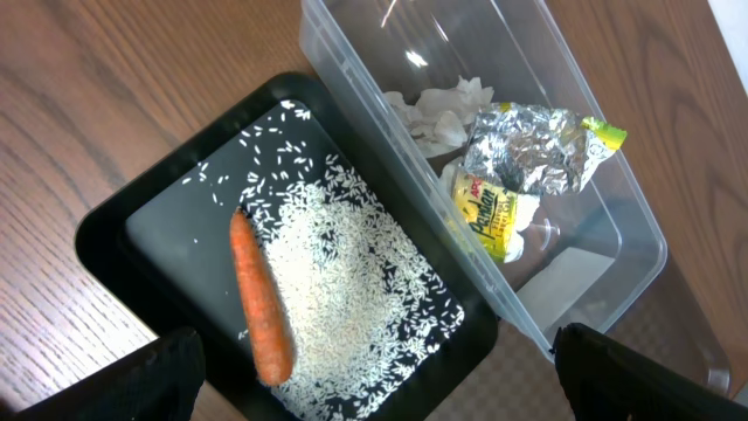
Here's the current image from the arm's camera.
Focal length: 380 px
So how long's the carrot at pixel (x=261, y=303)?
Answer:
About 5.1 inches
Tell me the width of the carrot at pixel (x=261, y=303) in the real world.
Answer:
About 1.0 inches
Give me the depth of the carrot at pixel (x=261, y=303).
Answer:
About 10.7 inches
